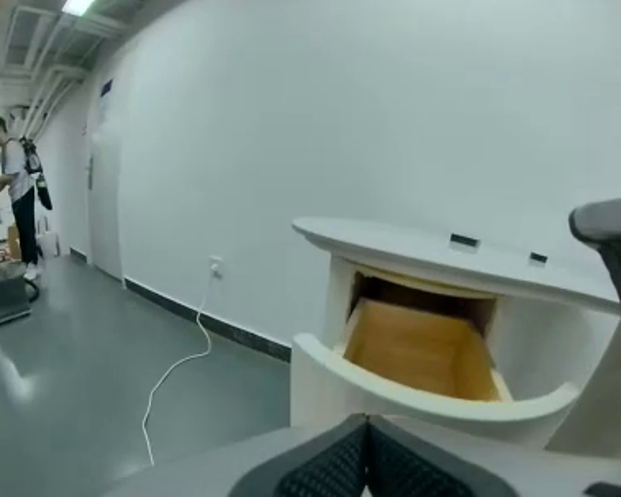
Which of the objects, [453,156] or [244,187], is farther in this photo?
[244,187]

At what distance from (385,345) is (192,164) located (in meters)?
1.428

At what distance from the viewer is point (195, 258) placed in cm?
147.0

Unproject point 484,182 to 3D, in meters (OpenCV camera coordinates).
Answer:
(0.573, -0.247, 0.712)

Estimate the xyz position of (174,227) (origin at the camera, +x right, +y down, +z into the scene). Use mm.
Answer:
(-857, -150, 1547)

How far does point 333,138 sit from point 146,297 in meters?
1.813

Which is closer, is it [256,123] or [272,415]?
[272,415]

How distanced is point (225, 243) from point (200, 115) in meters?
0.742

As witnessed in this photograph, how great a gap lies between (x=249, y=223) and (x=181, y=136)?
781mm

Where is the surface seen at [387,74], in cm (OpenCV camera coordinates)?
(25.8, -67.3, 84.0)

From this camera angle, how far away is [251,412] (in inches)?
34.81

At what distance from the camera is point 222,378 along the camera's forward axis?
1.078m

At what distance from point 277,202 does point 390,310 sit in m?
0.821

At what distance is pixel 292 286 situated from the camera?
1.141 meters

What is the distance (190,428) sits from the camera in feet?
2.607

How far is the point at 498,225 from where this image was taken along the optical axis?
0.697 meters

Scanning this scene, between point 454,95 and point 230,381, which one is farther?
point 230,381

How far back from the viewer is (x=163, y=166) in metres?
1.562

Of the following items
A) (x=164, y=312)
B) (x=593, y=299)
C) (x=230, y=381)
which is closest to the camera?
(x=593, y=299)

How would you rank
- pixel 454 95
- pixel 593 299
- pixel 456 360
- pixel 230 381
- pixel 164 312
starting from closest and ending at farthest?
pixel 593 299 < pixel 456 360 < pixel 454 95 < pixel 230 381 < pixel 164 312

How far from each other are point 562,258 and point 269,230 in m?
1.198

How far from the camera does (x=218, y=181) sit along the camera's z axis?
130.9 centimetres

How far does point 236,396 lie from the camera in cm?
97.1
